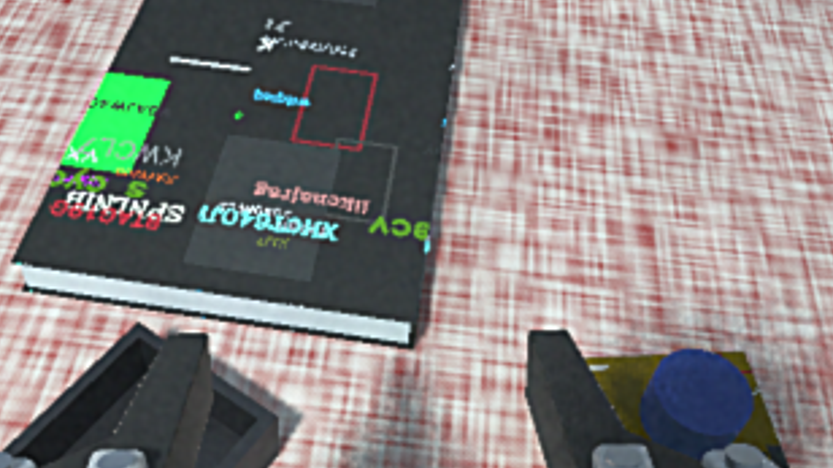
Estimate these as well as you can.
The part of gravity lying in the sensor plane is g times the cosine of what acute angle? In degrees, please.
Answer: 51
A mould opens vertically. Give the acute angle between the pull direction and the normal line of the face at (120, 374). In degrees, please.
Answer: 88
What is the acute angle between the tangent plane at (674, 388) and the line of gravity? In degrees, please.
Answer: 89
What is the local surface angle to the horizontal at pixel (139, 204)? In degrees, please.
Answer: 0
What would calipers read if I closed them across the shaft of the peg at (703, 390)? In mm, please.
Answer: 29
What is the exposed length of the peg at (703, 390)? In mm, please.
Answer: 17
